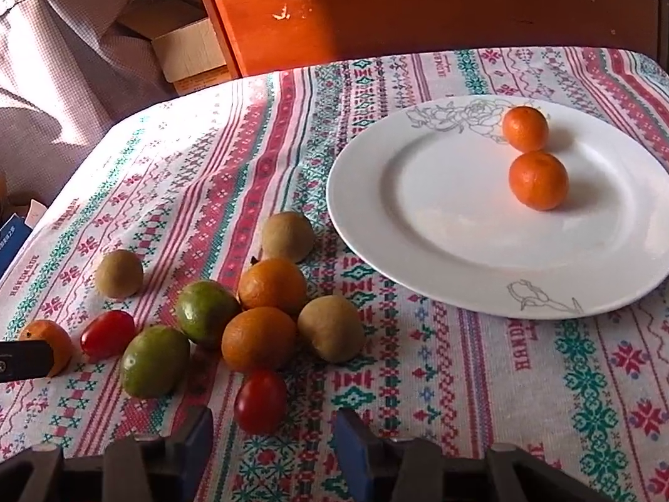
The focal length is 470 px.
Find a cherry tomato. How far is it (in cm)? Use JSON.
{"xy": [260, 407], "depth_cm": 17.4}
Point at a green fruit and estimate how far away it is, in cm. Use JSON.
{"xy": [155, 360], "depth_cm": 19.8}
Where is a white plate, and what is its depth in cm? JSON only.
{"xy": [420, 198], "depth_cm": 24.5}
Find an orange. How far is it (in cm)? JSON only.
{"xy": [538, 178], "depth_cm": 19.9}
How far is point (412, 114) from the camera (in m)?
0.291
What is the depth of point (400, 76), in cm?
36.0
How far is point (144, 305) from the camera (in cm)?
25.7
